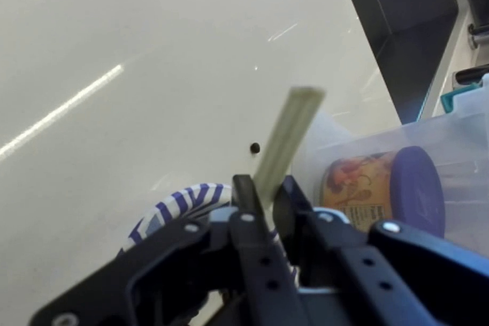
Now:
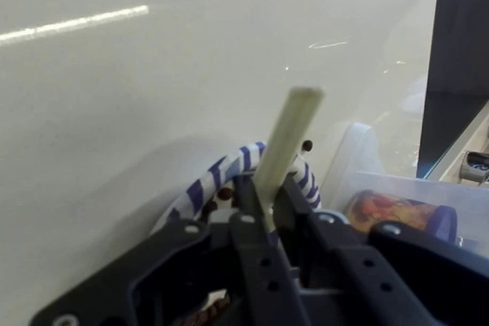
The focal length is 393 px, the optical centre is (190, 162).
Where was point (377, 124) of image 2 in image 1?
[326, 96]
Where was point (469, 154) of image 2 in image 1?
[457, 74]
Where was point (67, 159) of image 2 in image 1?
[17, 256]
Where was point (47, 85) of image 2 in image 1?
out of view
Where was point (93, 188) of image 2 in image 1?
[51, 269]
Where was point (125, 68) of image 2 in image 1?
[39, 163]
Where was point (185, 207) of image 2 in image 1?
hidden
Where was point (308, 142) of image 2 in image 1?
[256, 145]
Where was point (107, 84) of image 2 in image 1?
[27, 183]
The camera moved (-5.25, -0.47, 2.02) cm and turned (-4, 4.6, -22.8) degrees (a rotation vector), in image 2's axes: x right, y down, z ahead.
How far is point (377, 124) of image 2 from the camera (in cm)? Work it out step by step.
In image 1: (326, 96)
Lens distortion: small
With the camera's turn undone = (326, 96) rotated by (4, -4.6, 22.8) degrees = (313, 121)
Parallax in x = 313 - 377 = -64 px
Pixels from centre = 313 - 190 = 123 px
Depth = (focal length · move right - pixels from centre · move ahead) / parallax = (393 · (-5.25) - 123 · 2.02) / (-64) = (-2063.25 - 248.46) / (-64) = -2311.71 / (-64) = 36.1 cm
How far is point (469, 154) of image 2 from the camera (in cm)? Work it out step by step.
In image 1: (457, 74)
Lens distortion: small
With the camera's turn undone = (457, 74) rotated by (4, -4.6, 22.8) degrees = (433, 151)
Parallax in x = 433 - 469 = -36 px
Pixels from centre = 433 - 190 = 243 px
Depth = (focal length · move right - pixels from centre · move ahead) / parallax = (393 · (-5.25) - 243 · 2.02) / (-36) = (-2063.25 - 490.86) / (-36) = -2554.11 / (-36) = 70.9 cm
